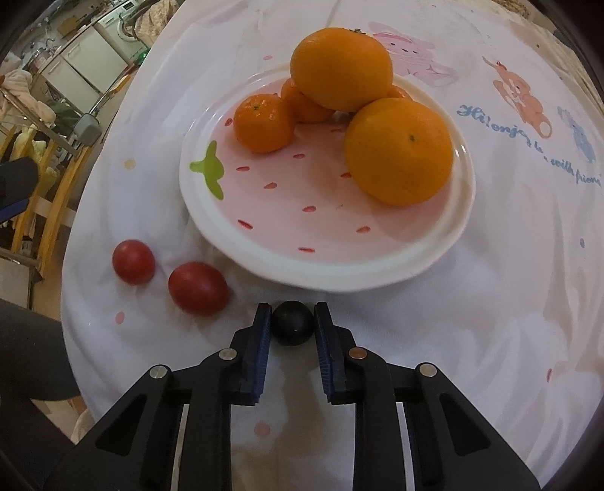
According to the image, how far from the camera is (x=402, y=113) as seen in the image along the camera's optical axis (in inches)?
3.65

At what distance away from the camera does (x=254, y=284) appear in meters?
0.13

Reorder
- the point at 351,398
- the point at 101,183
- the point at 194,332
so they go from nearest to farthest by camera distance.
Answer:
the point at 351,398 < the point at 194,332 < the point at 101,183

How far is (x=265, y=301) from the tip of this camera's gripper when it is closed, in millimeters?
19

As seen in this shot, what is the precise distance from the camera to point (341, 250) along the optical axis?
126mm

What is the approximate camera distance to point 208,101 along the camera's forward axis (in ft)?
0.56

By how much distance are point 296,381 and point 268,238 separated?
8.1 centimetres

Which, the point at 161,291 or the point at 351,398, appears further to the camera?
the point at 161,291

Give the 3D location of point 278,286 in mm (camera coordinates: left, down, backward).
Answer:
(9, 20, -130)

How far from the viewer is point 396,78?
0.461ft

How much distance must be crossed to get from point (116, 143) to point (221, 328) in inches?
7.75

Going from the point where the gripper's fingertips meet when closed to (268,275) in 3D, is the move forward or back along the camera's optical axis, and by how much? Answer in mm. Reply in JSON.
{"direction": "back", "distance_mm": 23}

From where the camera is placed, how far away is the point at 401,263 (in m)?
0.10

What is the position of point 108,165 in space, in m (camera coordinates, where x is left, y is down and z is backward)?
(0.172, -0.079, -0.154)

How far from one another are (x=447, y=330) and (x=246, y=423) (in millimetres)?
127

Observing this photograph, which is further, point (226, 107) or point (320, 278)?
point (226, 107)

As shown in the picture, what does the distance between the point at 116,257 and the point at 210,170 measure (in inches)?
3.50

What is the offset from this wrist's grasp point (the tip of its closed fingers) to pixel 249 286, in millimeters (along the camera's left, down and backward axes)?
(27, -16, -4)

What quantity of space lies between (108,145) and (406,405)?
0.30 meters

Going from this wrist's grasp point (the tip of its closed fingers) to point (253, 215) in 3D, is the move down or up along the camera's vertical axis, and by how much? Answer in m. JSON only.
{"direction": "up", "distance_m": 0.058}

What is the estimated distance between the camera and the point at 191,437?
0.127 feet

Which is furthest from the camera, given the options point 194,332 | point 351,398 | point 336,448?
point 194,332

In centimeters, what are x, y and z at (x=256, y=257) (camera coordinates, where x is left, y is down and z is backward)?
(1.8, 0.3, -11.4)

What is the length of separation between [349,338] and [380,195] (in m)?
0.08

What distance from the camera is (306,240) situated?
0.13 metres

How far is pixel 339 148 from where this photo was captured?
15.4 centimetres

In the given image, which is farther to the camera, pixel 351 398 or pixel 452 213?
pixel 452 213
